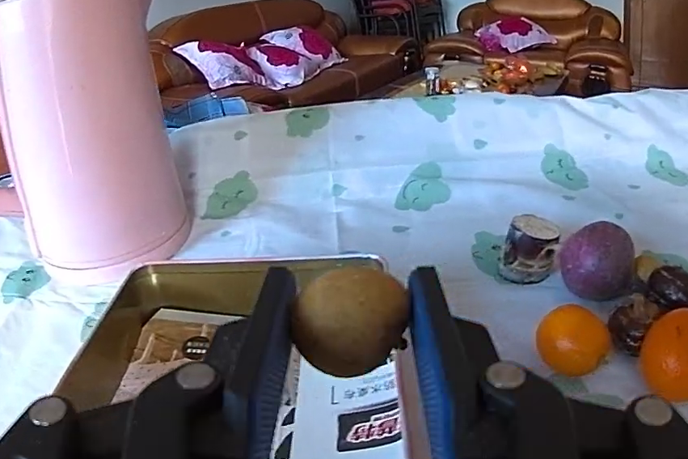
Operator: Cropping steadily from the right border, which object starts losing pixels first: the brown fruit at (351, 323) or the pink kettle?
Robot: The brown fruit.
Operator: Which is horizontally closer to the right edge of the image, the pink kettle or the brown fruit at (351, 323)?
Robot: The brown fruit.
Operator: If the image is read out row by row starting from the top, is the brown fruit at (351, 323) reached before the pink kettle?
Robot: No.
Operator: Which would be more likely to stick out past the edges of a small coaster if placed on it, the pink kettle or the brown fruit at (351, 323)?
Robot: The pink kettle.
